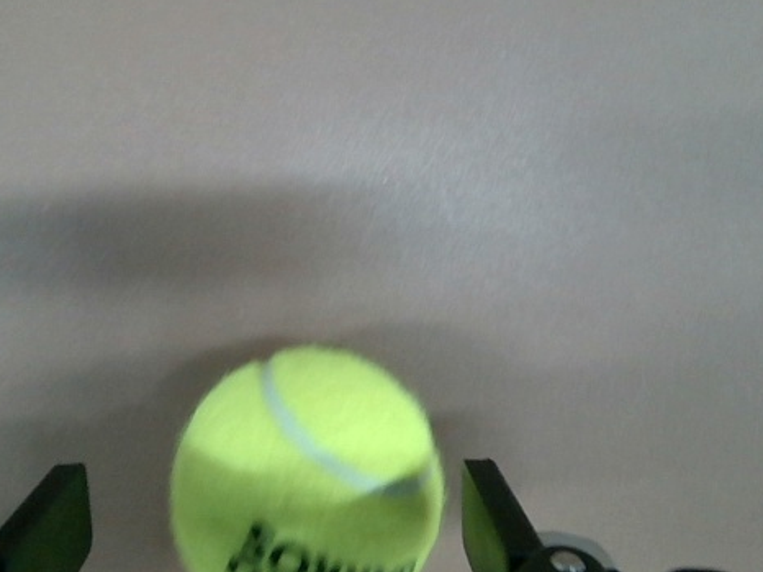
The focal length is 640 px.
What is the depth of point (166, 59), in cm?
18.8
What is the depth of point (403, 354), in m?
0.193
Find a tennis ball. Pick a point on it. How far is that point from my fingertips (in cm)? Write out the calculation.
Where the fingertips would meet: at (276, 477), depth ≈ 16.4 cm
Tennis ball: at (308, 489), depth ≈ 14.2 cm
Forward = object depth − fingertip depth = 14.2 − 16.4 = -2.2 cm
Right of the fingertips ≈ 0.9 cm
Down from the fingertips ≈ -0.5 cm
Total distance = √(forward² + right² + down²) = √((-2.2)² + 0.9² + (-0.5)²) = 2.4 cm
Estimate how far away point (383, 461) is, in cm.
15.0
